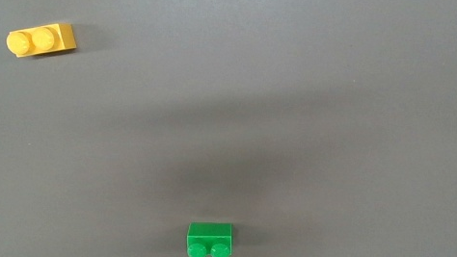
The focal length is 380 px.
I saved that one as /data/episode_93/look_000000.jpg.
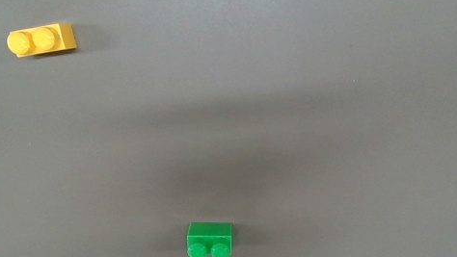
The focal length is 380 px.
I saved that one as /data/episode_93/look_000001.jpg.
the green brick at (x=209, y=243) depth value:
52 centimeters
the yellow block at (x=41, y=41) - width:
3 centimeters
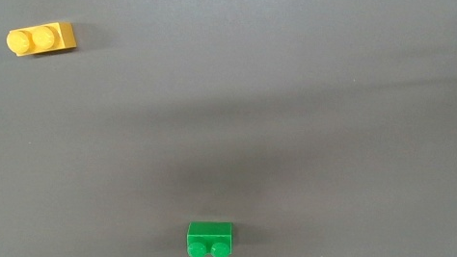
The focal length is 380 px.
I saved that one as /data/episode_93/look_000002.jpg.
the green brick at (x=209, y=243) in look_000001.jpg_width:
6 centimeters
